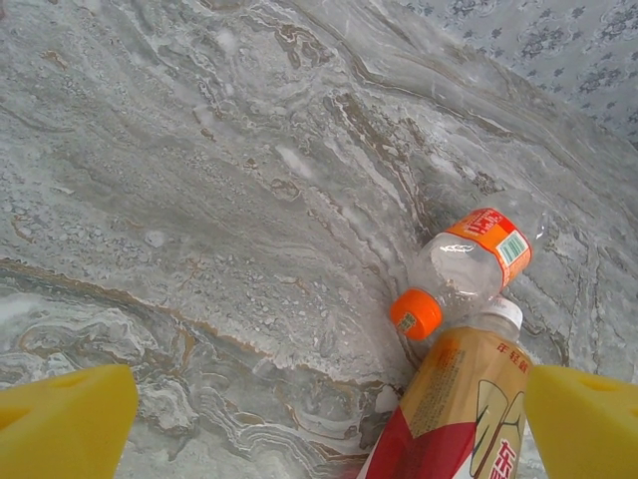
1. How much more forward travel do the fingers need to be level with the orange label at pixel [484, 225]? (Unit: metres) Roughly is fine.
0.19
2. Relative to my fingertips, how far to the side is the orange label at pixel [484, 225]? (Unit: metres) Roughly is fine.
0.11 right
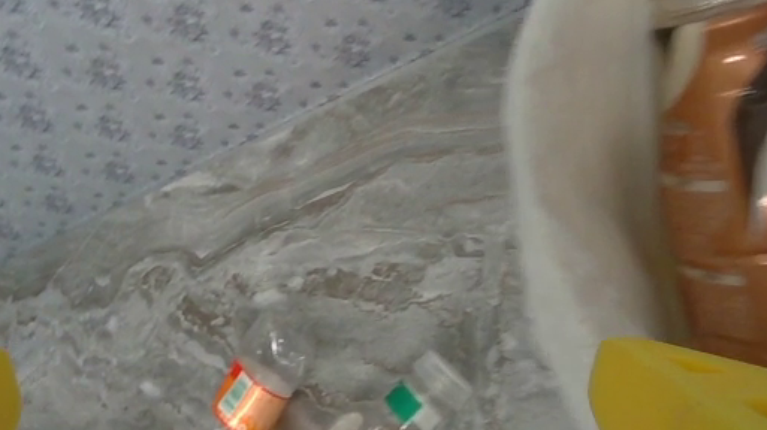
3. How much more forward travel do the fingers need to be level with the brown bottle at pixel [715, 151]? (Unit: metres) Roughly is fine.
0.09
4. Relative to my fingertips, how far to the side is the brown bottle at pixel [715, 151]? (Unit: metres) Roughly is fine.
0.13 right
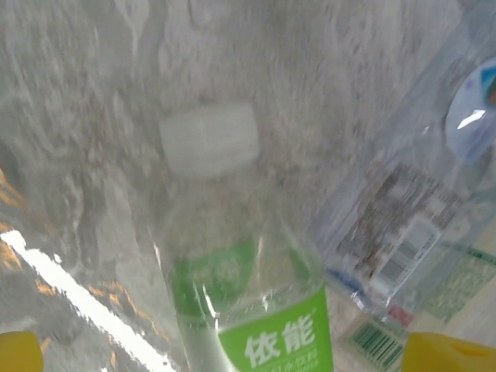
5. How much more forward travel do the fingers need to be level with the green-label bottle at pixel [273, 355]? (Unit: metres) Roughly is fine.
0.02
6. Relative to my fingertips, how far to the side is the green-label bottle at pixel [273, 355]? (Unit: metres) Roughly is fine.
0.02 right
